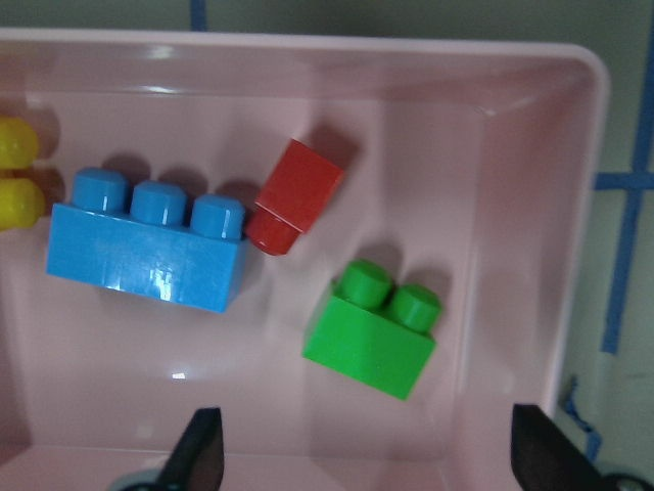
* **the green two-stud plastic block width:** 6.3 cm
* **depth reading for the green two-stud plastic block:** 24.6 cm
